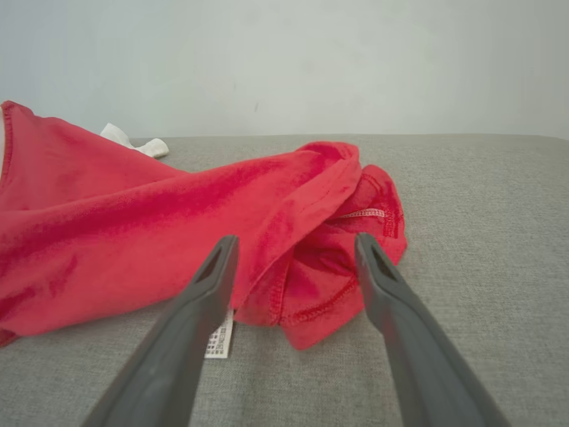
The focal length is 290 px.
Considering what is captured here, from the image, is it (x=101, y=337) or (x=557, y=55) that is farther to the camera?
(x=557, y=55)

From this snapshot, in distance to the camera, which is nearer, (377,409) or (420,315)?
(420,315)

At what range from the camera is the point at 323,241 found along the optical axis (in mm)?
169

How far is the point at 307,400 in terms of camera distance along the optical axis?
0.430 feet

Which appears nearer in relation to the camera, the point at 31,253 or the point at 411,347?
the point at 411,347

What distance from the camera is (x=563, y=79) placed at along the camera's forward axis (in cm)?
42.9

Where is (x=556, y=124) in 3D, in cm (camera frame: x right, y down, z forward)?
(47.0, -15.6, 46.5)

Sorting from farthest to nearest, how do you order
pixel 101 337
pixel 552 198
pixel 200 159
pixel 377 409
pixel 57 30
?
pixel 57 30
pixel 200 159
pixel 552 198
pixel 101 337
pixel 377 409

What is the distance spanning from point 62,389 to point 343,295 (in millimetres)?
157

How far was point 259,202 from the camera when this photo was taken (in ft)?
0.684

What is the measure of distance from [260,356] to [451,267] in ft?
0.434

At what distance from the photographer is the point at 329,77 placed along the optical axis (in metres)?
0.500

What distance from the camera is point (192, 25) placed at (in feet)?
1.626

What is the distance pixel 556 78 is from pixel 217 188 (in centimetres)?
56.6

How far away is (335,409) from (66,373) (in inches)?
5.75

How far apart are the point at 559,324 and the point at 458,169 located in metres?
0.174

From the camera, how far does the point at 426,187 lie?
254 mm

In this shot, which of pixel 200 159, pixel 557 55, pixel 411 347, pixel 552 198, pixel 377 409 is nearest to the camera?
pixel 411 347

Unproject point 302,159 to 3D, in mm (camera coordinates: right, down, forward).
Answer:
(14, -41, 225)

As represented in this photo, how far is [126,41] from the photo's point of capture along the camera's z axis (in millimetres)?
526

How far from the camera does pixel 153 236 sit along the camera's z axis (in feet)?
0.650

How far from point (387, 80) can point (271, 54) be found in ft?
0.644

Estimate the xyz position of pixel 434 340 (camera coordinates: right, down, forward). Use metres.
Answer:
(0.035, 0.030, 0.063)
